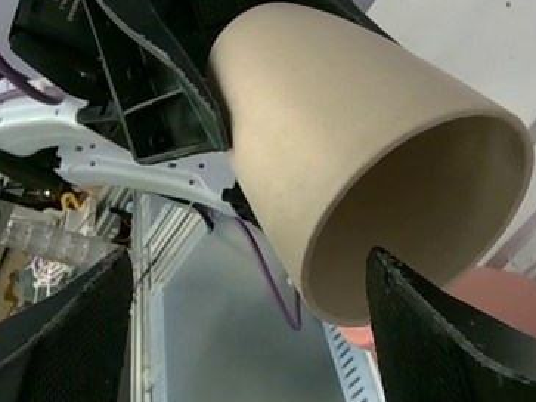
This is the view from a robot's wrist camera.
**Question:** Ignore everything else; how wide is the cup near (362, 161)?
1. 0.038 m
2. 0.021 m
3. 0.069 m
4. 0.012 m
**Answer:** 3

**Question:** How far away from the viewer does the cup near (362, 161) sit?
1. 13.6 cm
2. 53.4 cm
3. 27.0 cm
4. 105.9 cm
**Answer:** 1

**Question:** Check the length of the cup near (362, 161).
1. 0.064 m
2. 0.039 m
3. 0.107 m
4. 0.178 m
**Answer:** 3

